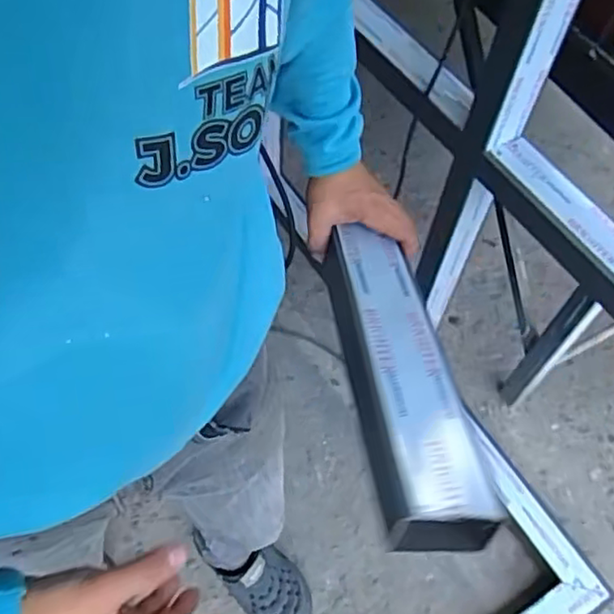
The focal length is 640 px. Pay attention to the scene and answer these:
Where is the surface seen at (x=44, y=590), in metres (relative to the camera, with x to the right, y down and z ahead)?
(-0.163, 0.176, 0.400)

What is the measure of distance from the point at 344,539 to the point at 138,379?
104.7 centimetres

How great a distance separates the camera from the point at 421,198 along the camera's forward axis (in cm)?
100.4

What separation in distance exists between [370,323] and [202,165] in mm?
330

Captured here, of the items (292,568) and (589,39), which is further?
(292,568)

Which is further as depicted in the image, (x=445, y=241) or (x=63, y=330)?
(x=445, y=241)

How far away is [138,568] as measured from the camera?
41.5 cm

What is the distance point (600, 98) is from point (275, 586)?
0.971 metres

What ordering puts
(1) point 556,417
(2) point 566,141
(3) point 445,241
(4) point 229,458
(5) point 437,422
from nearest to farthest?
1. (5) point 437,422
2. (4) point 229,458
3. (3) point 445,241
4. (1) point 556,417
5. (2) point 566,141

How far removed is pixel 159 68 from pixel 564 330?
104.6cm

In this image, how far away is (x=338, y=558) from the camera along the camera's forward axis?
4.127 feet

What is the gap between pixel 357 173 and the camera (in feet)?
2.152

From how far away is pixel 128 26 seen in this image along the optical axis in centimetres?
21.2

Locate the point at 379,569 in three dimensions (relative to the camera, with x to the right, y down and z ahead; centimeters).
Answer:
(14.0, 50.4, 124.0)

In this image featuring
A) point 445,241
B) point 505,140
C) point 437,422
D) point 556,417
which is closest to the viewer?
point 437,422

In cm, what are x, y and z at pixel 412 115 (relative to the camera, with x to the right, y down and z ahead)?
(16.1, -29.1, 97.8)

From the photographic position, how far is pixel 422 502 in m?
0.435

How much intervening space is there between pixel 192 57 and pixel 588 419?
4.782ft

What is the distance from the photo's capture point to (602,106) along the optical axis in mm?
940

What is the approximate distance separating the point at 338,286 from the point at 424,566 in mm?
850

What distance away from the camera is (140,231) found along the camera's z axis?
0.876 ft

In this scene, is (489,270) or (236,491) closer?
(236,491)

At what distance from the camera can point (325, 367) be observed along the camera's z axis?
146.8 centimetres
